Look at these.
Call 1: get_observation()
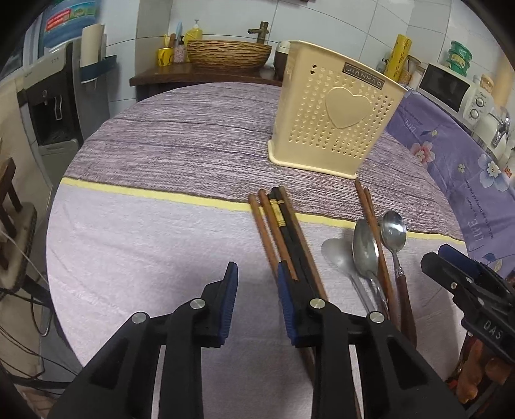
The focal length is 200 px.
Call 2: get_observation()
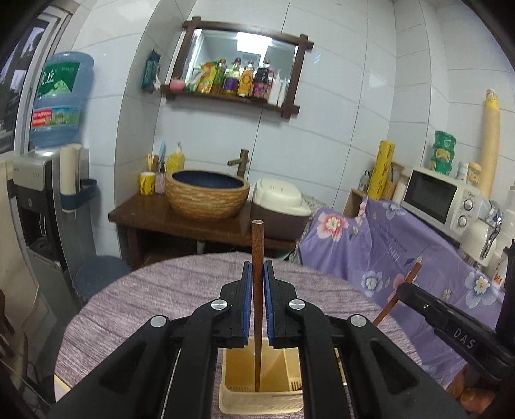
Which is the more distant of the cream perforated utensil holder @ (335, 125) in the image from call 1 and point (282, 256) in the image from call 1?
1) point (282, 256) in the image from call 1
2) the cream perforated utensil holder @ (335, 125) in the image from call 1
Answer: 2
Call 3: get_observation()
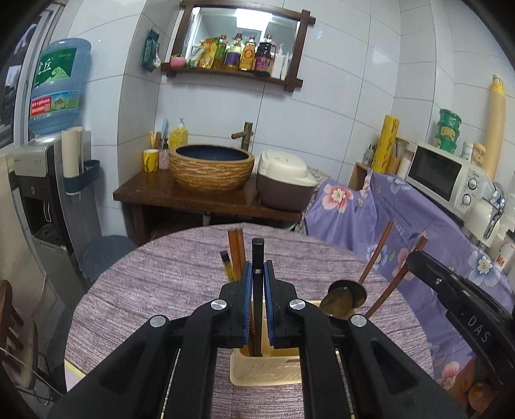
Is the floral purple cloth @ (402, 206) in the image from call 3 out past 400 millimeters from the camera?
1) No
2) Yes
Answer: 2
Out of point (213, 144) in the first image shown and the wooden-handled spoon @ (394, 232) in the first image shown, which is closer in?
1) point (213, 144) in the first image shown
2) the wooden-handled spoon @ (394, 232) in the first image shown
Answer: 2
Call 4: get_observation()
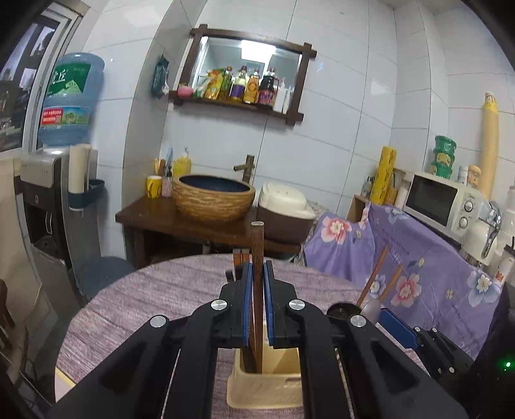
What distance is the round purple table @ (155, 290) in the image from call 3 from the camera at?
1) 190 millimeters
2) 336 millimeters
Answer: 2
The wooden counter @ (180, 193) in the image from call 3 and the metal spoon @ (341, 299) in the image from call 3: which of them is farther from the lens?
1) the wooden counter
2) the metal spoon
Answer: 1
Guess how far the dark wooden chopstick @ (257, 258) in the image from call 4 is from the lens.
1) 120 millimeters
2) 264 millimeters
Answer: 1
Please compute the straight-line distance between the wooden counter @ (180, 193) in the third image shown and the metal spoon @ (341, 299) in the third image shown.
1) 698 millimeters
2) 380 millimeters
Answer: 1
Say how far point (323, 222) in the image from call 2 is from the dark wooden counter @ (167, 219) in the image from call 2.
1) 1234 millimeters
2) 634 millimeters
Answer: 2
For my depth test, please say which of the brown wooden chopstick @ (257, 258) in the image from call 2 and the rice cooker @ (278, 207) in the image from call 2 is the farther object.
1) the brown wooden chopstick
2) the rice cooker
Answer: 2
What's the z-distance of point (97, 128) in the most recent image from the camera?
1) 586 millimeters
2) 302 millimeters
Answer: 1
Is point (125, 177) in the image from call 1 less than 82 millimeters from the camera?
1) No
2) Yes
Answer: 1
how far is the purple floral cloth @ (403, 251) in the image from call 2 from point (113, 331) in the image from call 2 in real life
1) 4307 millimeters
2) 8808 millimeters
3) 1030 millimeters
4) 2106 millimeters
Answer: 3
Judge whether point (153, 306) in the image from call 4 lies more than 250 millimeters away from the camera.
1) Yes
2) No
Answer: 1
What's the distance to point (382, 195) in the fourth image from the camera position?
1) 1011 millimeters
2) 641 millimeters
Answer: 1
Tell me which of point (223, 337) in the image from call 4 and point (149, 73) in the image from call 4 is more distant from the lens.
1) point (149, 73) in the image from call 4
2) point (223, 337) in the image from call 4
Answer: 1
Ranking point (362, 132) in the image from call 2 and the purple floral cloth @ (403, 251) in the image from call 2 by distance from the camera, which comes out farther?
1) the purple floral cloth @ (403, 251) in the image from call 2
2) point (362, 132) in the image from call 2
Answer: 2
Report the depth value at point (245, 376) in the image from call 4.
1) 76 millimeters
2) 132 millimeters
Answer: 2
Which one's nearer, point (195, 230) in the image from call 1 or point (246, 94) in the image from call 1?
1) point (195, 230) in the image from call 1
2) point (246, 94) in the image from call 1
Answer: 1
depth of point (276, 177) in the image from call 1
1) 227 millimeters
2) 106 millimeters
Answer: 1
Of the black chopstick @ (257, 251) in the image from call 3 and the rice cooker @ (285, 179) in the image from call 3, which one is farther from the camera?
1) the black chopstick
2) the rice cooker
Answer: 2
